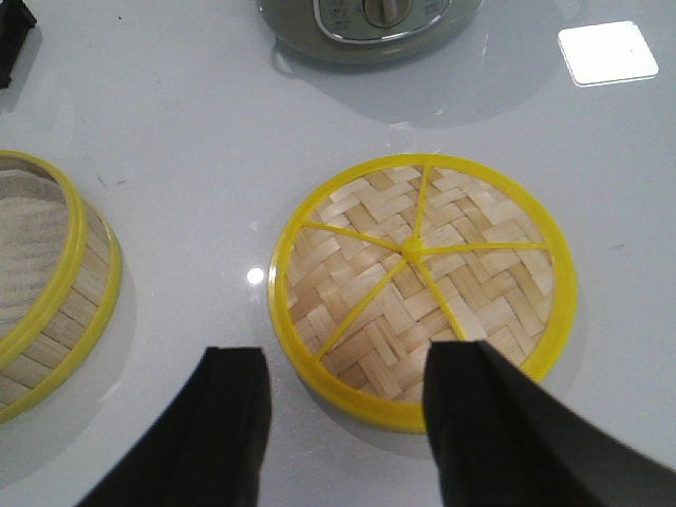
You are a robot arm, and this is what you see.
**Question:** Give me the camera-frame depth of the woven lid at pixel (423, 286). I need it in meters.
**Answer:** Around 0.357 m

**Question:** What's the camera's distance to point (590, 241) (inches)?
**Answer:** Around 15.7 in

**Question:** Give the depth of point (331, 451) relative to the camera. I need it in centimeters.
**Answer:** Around 34.4 cm

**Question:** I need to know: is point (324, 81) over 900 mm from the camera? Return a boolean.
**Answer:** False

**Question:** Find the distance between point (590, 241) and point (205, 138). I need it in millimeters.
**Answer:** Around 357 mm

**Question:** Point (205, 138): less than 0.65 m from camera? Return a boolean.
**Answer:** True

